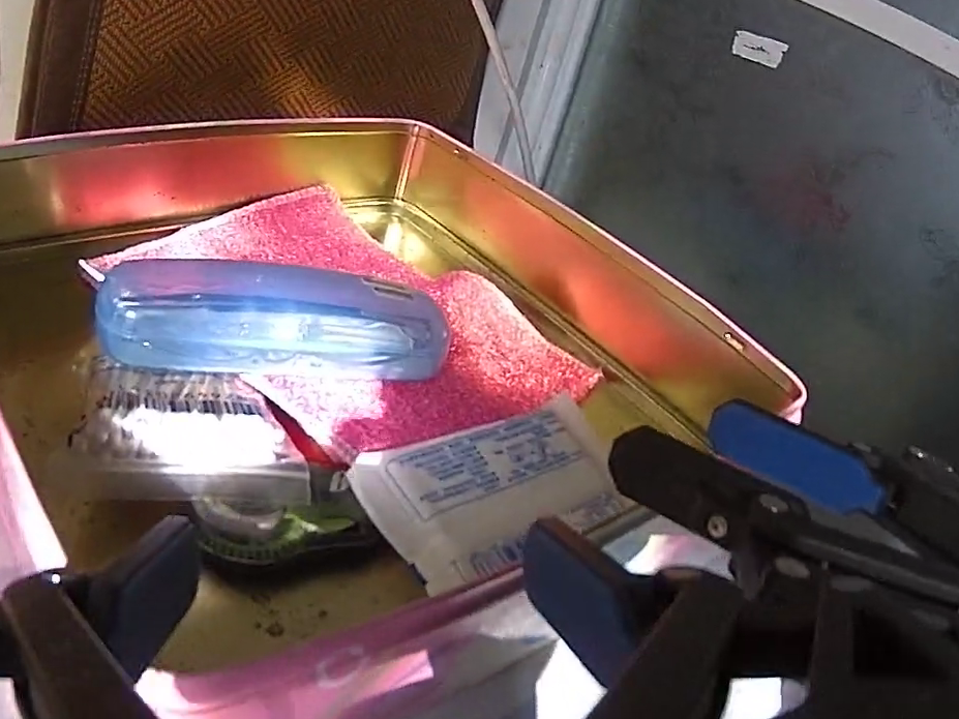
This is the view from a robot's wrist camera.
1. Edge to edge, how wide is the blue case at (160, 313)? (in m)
~0.044 m.
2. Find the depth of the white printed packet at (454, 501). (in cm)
~25.4 cm.
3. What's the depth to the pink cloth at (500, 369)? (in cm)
~36.2 cm.
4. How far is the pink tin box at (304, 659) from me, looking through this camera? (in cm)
~15.3 cm.
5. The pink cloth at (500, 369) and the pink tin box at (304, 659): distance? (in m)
~0.229 m.
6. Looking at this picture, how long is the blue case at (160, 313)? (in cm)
~14.1 cm.
